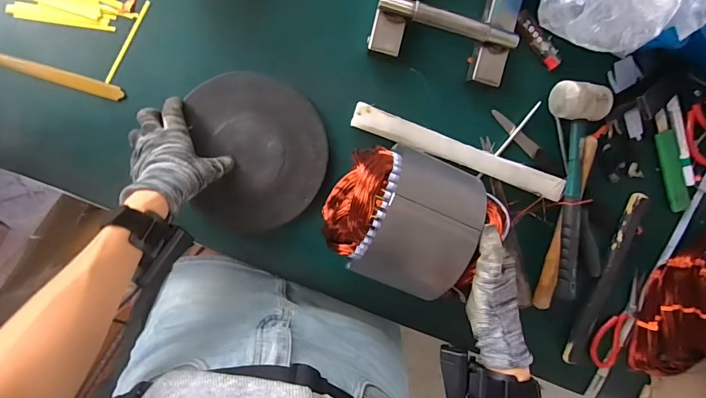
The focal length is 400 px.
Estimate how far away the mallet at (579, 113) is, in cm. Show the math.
Edge pixels: (573, 80), (573, 299)
Actual span parallel to the image plane ≈ 29.8 cm
Span in the image = 299 - 80 = 219 px
Distance from the camera = focal length * actual span / span in the image = 400 * 29.8 / 219 = 54.4 cm
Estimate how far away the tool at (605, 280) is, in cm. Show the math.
Edge pixels: (642, 193), (570, 363)
Actual span parallel to the image plane ≈ 26.8 cm
Span in the image = sqrt((642 - 570)^2 + (363 - 193)^2) = 185 px
Distance from the camera = focal length * actual span / span in the image = 400 * 26.8 / 185 = 57.9 cm
